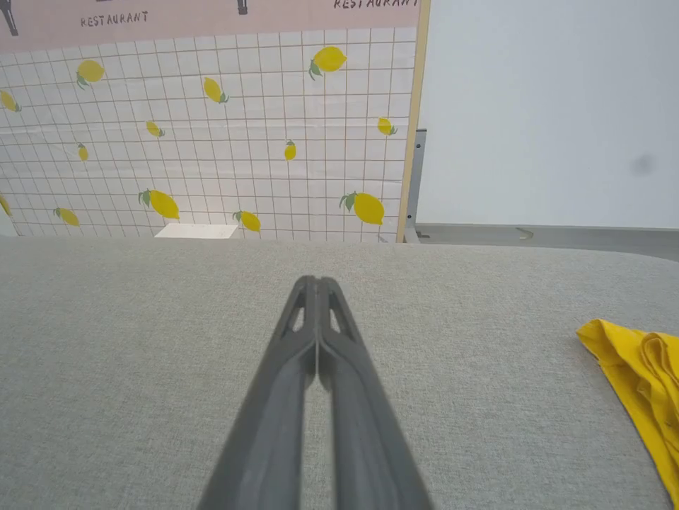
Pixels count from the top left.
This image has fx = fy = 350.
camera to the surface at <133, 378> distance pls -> Close to 25.1cm.
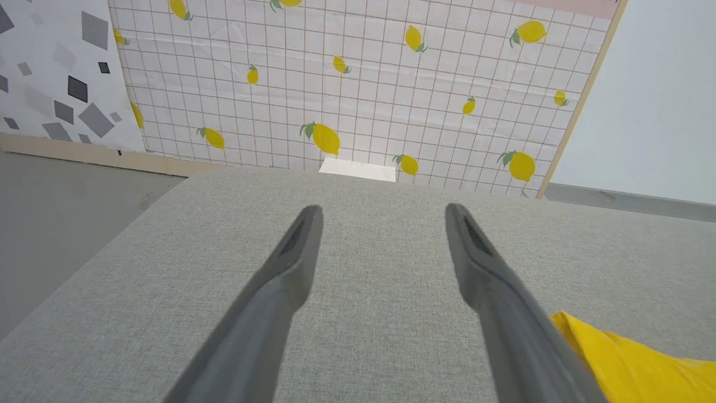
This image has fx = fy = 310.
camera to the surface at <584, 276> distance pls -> Close to 28.3cm.
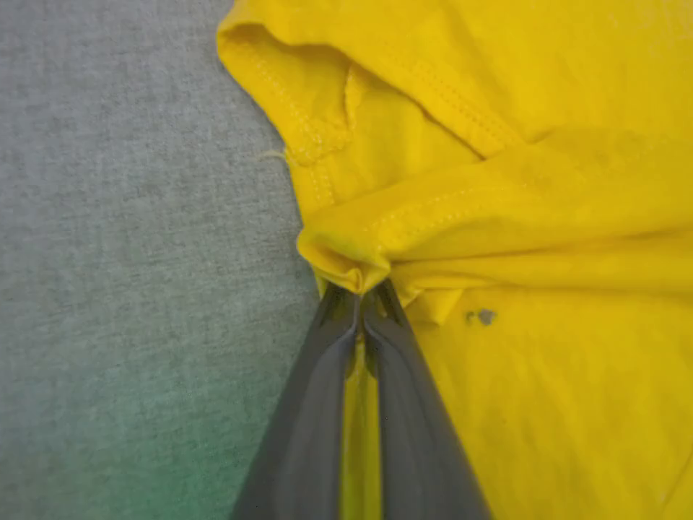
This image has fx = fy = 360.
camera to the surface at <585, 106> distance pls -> Close to 14.1cm.
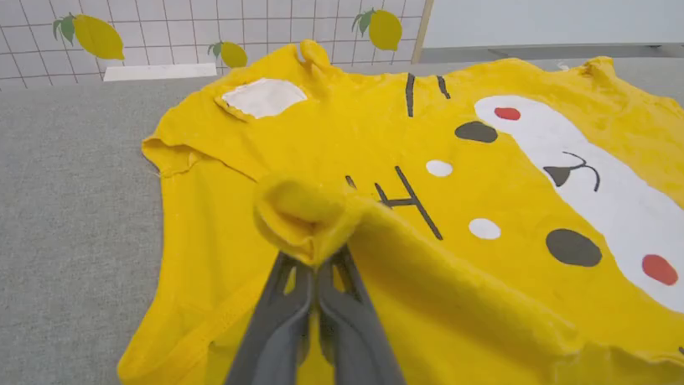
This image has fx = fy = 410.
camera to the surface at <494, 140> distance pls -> Close to 32.7cm.
